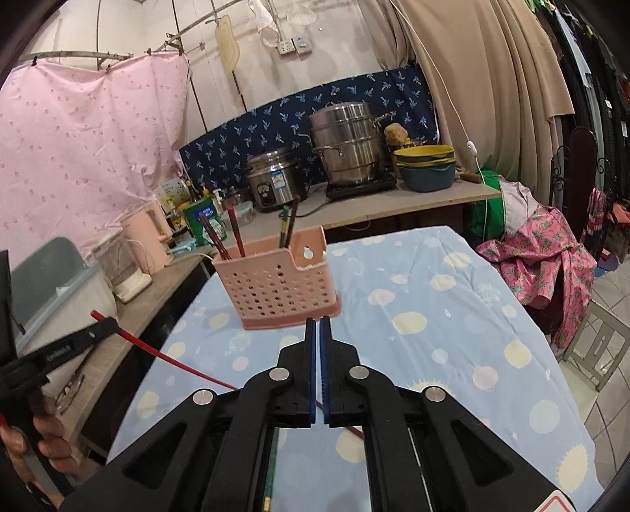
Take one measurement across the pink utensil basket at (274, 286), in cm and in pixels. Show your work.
Actual size ~ 15.9 cm
Opposite edges: (266, 238), (287, 326)
Apparent size = sqrt((287 - 266)**2 + (326 - 238)**2) = 90 px
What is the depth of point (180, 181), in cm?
125.1
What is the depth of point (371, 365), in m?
0.305
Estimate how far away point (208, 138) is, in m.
1.165
